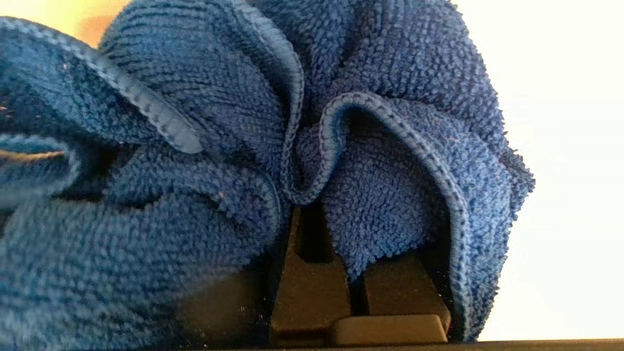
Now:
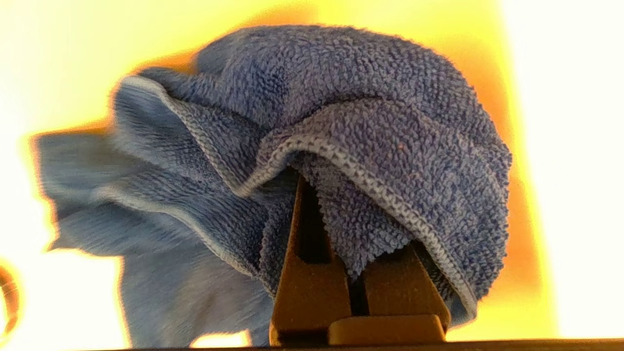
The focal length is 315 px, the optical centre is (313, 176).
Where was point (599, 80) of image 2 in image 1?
out of view
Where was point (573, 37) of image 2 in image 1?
out of view
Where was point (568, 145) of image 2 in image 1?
out of view
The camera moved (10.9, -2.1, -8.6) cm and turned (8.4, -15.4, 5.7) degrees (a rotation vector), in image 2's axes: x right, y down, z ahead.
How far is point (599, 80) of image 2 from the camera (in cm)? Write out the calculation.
Match in image 1: out of view, so can't triangulate
Depth ≈ 16.1 cm
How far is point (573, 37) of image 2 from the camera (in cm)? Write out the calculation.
Match in image 1: out of view, so can't triangulate
Depth ≈ 15.9 cm
